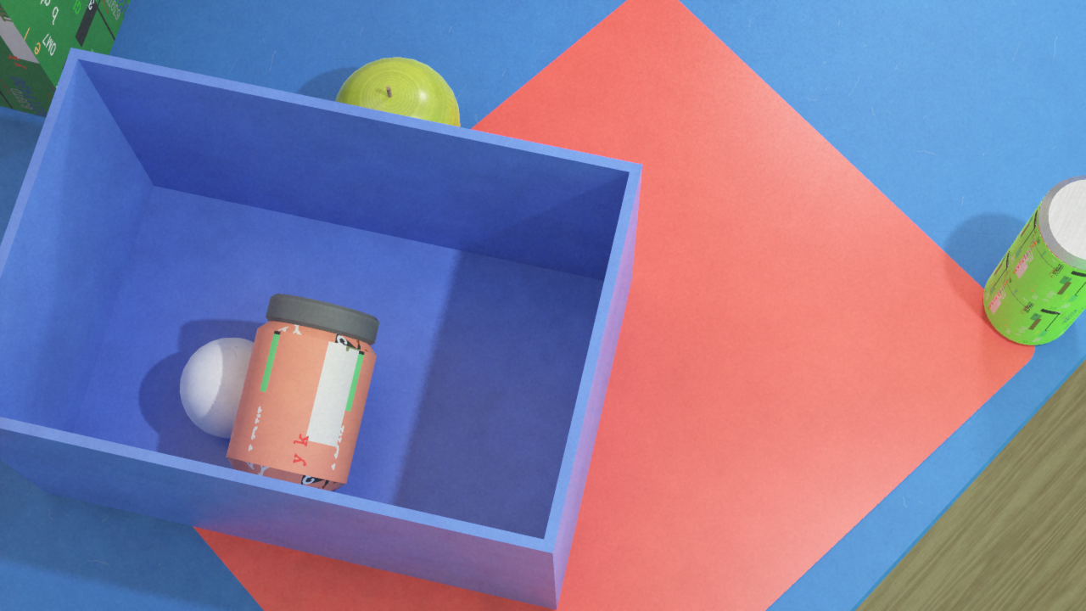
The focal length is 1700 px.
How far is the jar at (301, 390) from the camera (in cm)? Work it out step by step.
True size ~ 6.4 cm
Edge pixels: (245, 377), (364, 405)
Size in the image = sqrt((364 - 245)**2 + (405 - 377)**2) = 122 px
Distance from the camera = focal length * true size / size in the image = 1700 * 6.4 / 122 = 89.2 cm
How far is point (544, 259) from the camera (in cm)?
99.3
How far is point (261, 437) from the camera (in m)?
0.89
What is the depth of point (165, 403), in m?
0.98
